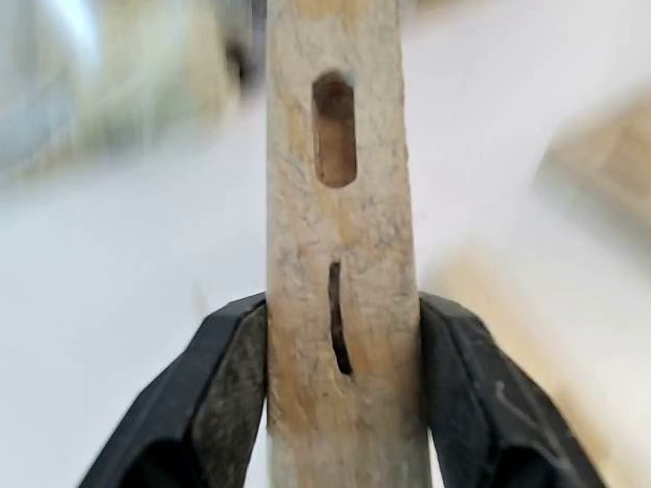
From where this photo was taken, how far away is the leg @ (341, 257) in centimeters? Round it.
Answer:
8
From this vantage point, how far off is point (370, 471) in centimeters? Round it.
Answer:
7
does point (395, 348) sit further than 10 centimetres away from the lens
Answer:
No.
